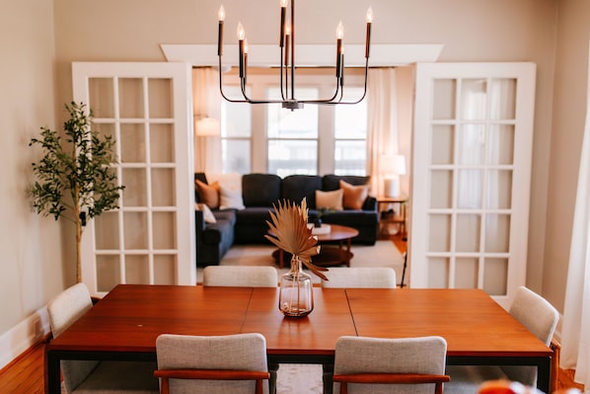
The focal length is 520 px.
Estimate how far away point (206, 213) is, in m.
6.154
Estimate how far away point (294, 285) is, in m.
2.402
